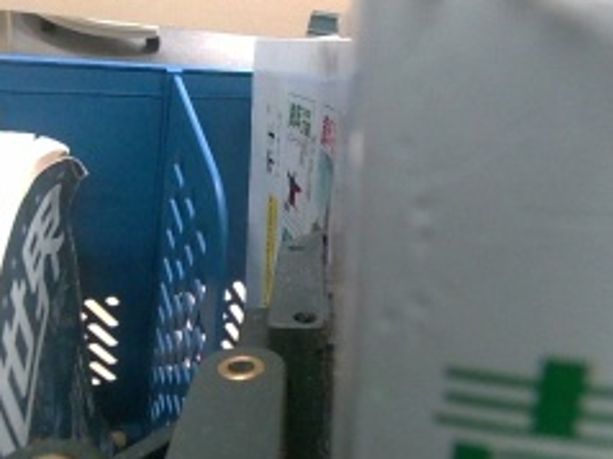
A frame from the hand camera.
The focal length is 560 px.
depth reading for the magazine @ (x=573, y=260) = 5 centimeters
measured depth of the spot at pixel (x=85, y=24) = 183 centimeters
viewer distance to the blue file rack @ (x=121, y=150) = 24 centimeters
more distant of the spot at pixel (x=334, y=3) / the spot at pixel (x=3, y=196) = the spot at pixel (x=334, y=3)
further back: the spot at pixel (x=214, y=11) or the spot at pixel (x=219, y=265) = the spot at pixel (x=214, y=11)
